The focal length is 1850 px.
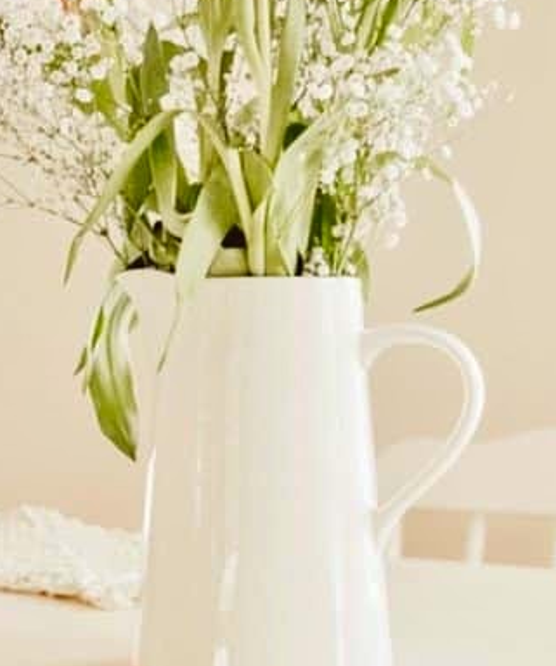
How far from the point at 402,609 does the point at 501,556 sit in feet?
4.21

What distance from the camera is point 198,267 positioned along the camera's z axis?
958mm

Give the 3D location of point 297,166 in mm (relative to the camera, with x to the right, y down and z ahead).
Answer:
(10, -89, 991)

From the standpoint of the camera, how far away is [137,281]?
103cm

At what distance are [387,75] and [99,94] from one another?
16cm

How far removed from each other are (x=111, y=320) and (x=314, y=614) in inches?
8.2

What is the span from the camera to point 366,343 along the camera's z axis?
3.38ft

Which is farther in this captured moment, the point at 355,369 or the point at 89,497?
the point at 89,497

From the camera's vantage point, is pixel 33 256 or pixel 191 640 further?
pixel 33 256

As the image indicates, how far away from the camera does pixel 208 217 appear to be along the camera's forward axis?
98 cm

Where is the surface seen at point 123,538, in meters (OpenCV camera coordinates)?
(-0.13, 0.17, 1.55)

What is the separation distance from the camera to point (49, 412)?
2.92 meters

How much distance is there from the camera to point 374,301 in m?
2.62

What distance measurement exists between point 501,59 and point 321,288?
1.56 metres

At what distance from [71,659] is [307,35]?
1.27 ft

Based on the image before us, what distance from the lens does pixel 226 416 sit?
1.00 metres

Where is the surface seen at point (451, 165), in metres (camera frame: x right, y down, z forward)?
(0.24, -0.23, 2.55)

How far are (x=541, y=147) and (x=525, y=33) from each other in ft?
0.51

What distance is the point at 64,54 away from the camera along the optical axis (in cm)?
102

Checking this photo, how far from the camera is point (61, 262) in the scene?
2942 millimetres

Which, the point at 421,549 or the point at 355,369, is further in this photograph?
the point at 421,549
